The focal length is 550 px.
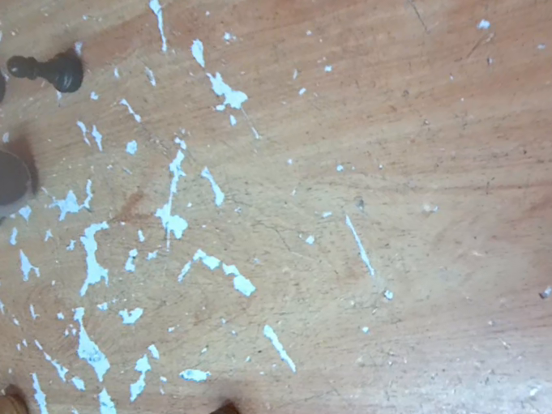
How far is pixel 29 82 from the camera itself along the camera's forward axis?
0.982 ft

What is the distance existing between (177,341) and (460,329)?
12.6 centimetres

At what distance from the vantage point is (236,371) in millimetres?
224

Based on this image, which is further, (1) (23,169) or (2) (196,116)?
(1) (23,169)

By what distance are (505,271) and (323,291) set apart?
67mm

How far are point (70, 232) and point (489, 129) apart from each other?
0.667 ft

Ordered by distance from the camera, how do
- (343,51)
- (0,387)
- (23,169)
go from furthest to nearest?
(0,387)
(23,169)
(343,51)

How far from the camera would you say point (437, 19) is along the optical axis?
159 millimetres

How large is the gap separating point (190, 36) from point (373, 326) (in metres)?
0.124

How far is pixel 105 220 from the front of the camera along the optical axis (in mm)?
270

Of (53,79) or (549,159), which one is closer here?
(549,159)

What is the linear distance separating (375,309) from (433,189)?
43 millimetres

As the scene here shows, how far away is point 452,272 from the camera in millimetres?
161

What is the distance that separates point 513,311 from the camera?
0.485 feet

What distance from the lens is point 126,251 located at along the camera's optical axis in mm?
263

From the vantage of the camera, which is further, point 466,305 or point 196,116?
point 196,116

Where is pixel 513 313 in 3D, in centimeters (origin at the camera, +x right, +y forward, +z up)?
(6.9, 14.8, -2.9)

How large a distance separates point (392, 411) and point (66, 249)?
0.174 metres

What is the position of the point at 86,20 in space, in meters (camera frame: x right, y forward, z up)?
(-0.074, 0.270, 0.073)

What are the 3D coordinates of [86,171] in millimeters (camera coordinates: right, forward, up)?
(-76, 277, 14)

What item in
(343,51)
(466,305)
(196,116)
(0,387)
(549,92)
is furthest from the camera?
(0,387)

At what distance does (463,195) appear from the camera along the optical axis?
157mm

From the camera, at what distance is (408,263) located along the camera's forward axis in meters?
0.171
